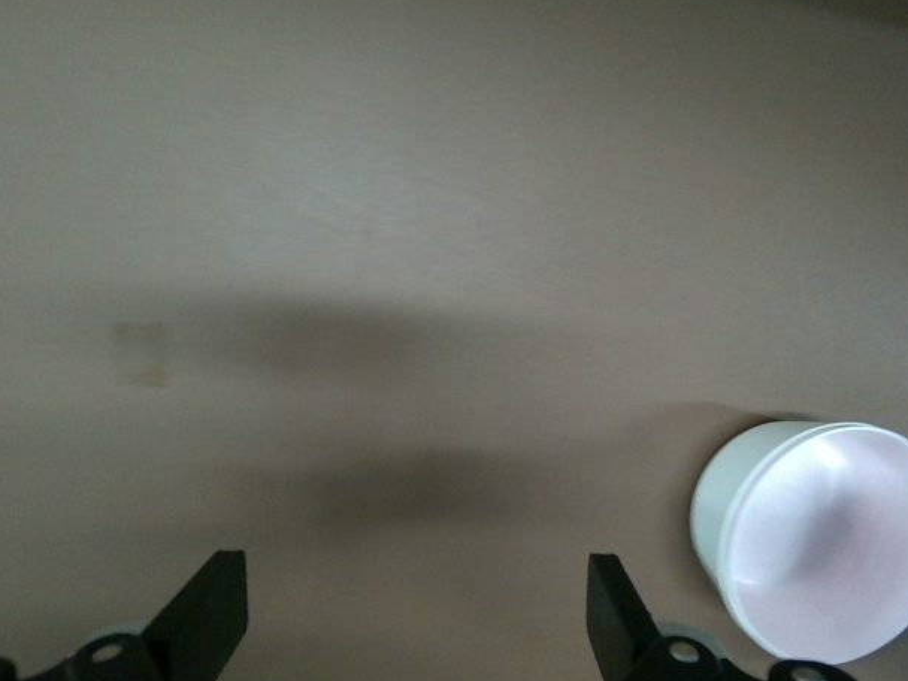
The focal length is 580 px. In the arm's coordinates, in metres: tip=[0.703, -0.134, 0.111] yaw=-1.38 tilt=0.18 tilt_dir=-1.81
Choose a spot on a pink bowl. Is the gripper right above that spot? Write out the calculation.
Pink bowl: at (832, 541)
Going straight down, the gripper lands at: (394, 434)
Gap right in the picture ≈ 0.236 m
Gap up in the picture ≈ -0.073 m
Picture right, in the arm's axes = (cos(yaw), sin(yaw)) = (cos(-1.38), sin(-1.38)) = (0.190, -0.982)
Picture up, in the arm's axes = (-sin(yaw), cos(yaw)) = (0.982, 0.190)
Move = gap right × picture right + gap up × picture up = 0.236 × (0.190, -0.982) + (-0.073) × (0.982, 0.190) = (-0.027, -0.246) m
Goal = tip + move = (0.703, -0.134) + (-0.027, -0.246) = (0.676, -0.380) m
Distance to move = √((-0.027)² + (-0.246)²) = 0.247 m
Lined up (within 0.02 m)? 0.247 ≥ 0.02, so no
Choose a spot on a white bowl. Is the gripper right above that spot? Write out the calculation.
White bowl: at (720, 504)
Going straight down, the gripper lands at: (394, 434)
Gap right in the picture ≈ 0.152 m
Gap up in the picture ≈ -0.034 m
Picture right, in the arm's axes = (cos(yaw), sin(yaw)) = (cos(-1.38), sin(-1.38)) = (0.190, -0.982)
Picture up, in the arm's axes = (-sin(yaw), cos(yaw)) = (0.982, 0.190)
Move = gap right × picture right + gap up × picture up = 0.152 × (0.190, -0.982) + (-0.034) × (0.982, 0.190) = (-0.005, -0.156) m
Goal = tip + move = (0.703, -0.134) + (-0.005, -0.156) = (0.698, -0.290) m
Distance to move = √((-0.005)² + (-0.156)²) = 0.156 m
Lined up (within 0.02 m)? 0.156 ≥ 0.02, so no
